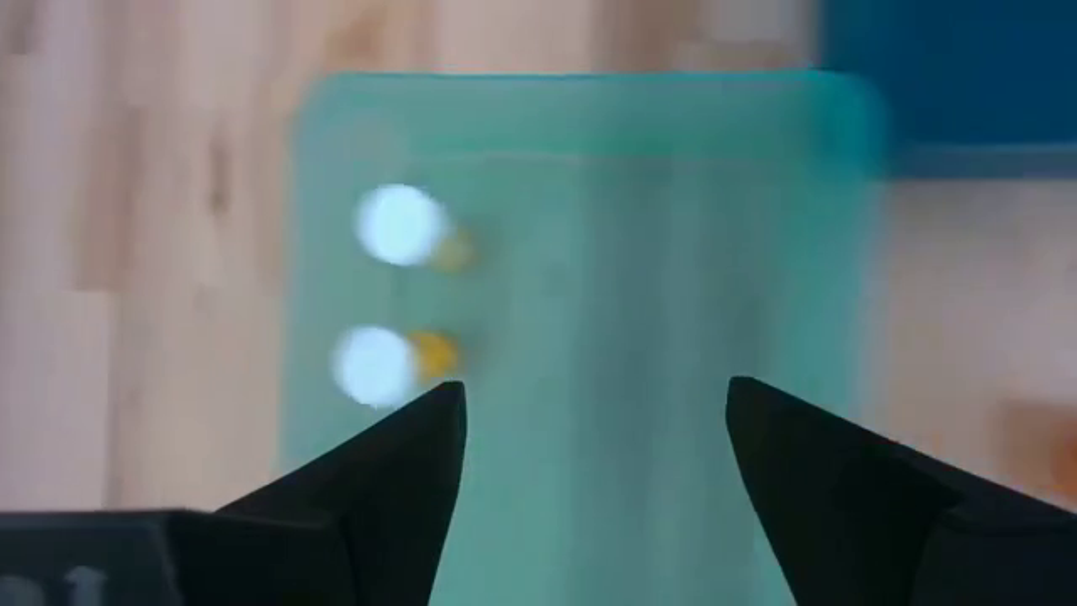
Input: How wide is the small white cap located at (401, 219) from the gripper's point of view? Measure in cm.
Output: Measured across, the small white cap located at (401, 219) comes to 3.0 centimeters.
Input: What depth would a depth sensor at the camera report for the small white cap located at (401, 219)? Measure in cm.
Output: Along the camera's viewing axis, the small white cap located at (401, 219) is 18.1 centimeters out.
